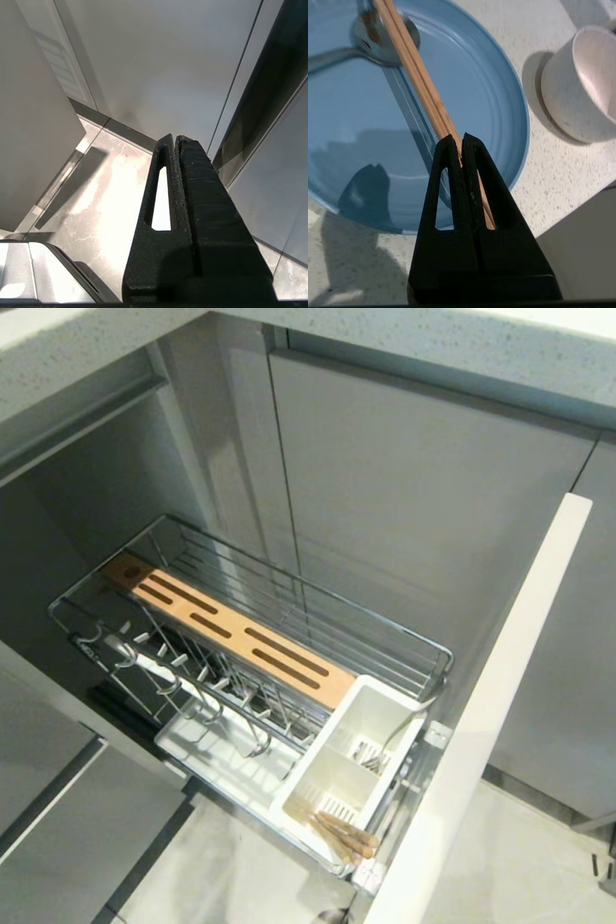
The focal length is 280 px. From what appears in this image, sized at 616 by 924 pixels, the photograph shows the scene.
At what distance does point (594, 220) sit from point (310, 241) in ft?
1.693

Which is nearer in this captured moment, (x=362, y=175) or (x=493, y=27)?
(x=362, y=175)

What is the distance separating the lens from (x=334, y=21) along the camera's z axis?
0.191 metres

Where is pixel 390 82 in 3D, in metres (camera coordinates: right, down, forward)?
(-0.055, -0.054, 0.210)

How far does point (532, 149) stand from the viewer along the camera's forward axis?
26.7cm

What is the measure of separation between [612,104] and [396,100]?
24.9 centimetres

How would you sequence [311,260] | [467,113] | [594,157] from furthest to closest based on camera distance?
1. [594,157]
2. [467,113]
3. [311,260]

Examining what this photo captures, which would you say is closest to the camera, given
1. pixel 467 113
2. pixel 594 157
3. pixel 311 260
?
pixel 311 260

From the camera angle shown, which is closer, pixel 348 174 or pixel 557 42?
pixel 348 174

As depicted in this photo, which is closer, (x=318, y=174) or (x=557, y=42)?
(x=318, y=174)

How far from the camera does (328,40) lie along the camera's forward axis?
0.189m

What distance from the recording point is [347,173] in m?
0.175

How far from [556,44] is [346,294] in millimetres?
337

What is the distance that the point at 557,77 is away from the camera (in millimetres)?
267

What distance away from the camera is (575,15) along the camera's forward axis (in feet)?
1.241

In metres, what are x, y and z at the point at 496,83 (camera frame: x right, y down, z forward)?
(0.030, -0.061, 0.246)

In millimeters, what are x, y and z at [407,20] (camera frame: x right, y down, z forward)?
(-43, -105, 218)

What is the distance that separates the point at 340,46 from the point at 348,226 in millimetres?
126

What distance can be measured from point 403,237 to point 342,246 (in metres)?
0.038

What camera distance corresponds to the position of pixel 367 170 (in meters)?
0.182

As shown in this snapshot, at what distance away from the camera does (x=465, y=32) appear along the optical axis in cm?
24.3

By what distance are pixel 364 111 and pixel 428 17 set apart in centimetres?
10.3

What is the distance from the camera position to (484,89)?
24.4 centimetres
